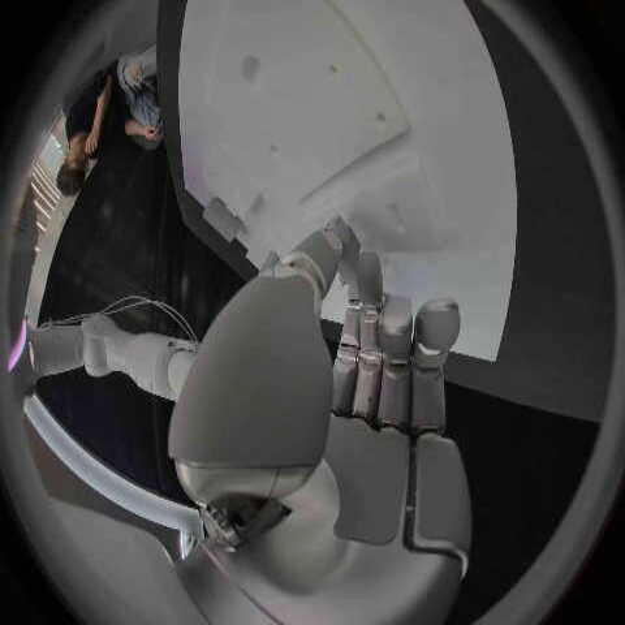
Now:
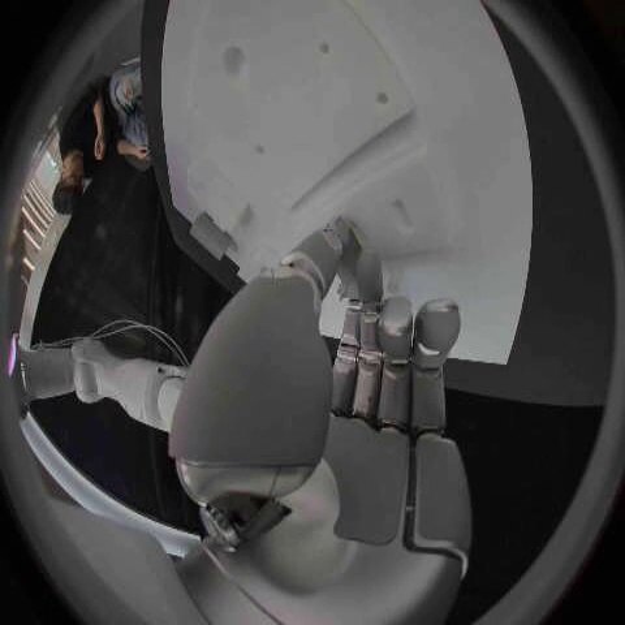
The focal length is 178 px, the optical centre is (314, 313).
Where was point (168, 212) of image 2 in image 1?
[179, 196]
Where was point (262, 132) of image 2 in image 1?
[275, 134]
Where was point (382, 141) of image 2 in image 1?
[380, 152]
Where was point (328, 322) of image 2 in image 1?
[333, 306]
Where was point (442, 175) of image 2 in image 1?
[432, 185]
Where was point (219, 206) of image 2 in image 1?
[232, 194]
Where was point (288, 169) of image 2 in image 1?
[297, 169]
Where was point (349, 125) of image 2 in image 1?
[352, 138]
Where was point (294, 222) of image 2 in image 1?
[302, 214]
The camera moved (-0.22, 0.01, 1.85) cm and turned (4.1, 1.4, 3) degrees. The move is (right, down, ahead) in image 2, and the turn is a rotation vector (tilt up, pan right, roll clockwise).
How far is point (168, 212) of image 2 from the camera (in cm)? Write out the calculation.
Match in image 1: (179, 196)
Lens distortion: too large to triangulate
Depth ≈ 31.1 cm
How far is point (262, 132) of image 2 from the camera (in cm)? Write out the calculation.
Match in image 1: (275, 134)
Lens distortion: too large to triangulate
Depth ≈ 9.0 cm
